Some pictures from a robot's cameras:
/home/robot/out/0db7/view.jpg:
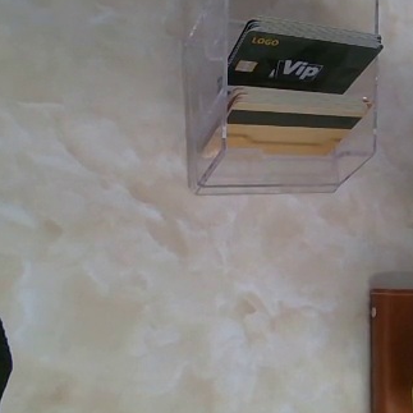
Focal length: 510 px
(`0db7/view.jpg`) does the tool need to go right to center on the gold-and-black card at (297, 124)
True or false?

true

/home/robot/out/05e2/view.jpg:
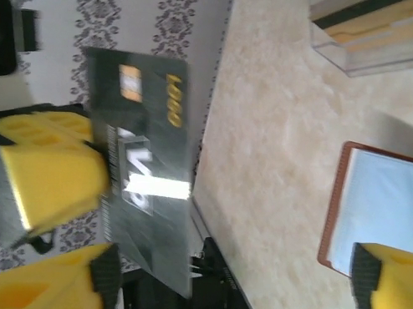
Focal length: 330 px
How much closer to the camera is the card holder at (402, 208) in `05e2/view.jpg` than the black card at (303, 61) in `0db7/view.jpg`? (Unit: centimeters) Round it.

6 cm

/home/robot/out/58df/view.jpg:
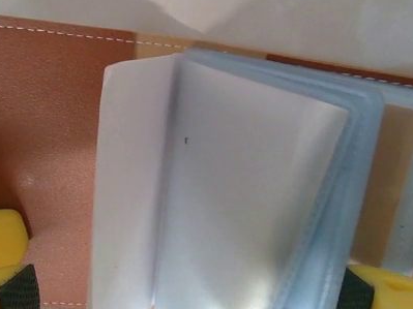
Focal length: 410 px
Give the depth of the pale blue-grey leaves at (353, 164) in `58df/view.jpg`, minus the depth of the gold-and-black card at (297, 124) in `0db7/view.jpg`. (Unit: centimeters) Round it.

-21 cm

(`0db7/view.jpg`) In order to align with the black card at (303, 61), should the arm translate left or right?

right

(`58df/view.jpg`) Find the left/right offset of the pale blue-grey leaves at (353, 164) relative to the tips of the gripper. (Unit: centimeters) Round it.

right by 3 cm

